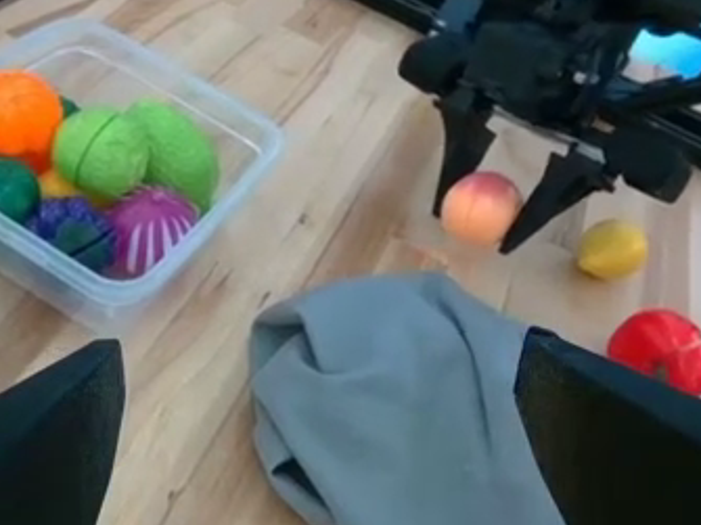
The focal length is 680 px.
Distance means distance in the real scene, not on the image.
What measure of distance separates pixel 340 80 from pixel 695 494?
546 mm

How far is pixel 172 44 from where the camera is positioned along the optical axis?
0.540 metres

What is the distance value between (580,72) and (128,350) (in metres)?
0.298

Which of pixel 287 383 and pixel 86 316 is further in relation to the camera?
pixel 86 316

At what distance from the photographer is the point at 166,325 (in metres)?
0.370

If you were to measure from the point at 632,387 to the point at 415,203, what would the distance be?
1.409 feet

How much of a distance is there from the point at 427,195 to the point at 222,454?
0.270 metres

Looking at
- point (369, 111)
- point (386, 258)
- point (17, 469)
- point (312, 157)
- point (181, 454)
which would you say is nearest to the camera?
point (17, 469)

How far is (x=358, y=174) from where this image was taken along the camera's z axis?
514 millimetres

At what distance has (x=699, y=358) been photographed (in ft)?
1.421

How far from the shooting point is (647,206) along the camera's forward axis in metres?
0.625

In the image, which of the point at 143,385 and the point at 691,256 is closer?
the point at 143,385

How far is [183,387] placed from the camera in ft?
1.147

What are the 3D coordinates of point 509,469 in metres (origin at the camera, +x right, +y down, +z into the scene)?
(0.071, 0.094, 0.324)

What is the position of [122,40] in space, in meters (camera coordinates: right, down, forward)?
(-0.145, -0.141, 0.411)

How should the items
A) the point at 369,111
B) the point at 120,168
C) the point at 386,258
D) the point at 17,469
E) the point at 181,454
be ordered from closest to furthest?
the point at 17,469 < the point at 181,454 < the point at 120,168 < the point at 386,258 < the point at 369,111

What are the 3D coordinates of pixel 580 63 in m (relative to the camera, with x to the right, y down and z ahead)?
(0.128, -0.112, 0.401)

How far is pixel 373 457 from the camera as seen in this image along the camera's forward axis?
1.058 ft

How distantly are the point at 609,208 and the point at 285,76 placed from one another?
0.964 ft

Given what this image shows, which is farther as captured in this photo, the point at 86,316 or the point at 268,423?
the point at 86,316

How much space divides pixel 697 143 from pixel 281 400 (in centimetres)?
55.8

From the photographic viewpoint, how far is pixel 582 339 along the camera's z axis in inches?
18.96

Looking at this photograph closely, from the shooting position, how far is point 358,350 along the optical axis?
343 millimetres
